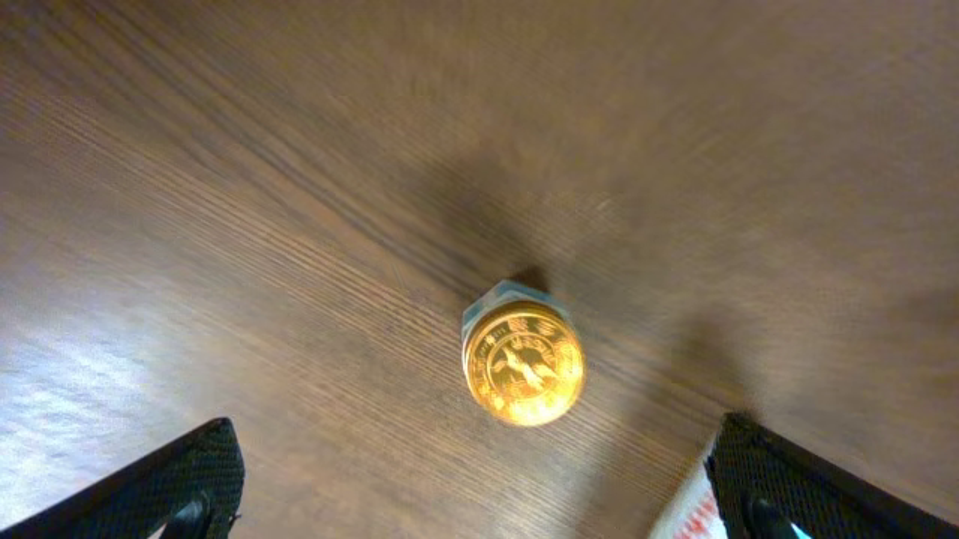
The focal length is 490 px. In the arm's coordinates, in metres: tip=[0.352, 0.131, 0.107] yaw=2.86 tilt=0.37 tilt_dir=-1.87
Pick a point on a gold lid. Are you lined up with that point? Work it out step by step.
Gold lid: at (525, 364)
Spot straight below the gripper: (476, 359)
Error right in the image ≈ 0.015 m
Error up in the image ≈ -0.002 m
Image right, in the arm's axes = (cos(yaw), sin(yaw)) = (cos(2.86), sin(2.86)) = (-0.961, 0.278)
Image up, in the arm's axes = (-sin(yaw), cos(yaw)) = (-0.278, -0.961)
Move = error right × image right + error up × image up = 0.015 × (-0.961, 0.278) + (-0.002) × (-0.278, -0.961) = (-0.014, 0.006) m
Target = tip + move = (0.352, 0.131) + (-0.014, 0.006) = (0.338, 0.137) m
Length of the move = √((-0.014)² + 0.006²) = 0.015 m
Lined up (within 0.02 m)? 0.015 < 0.02, so yes
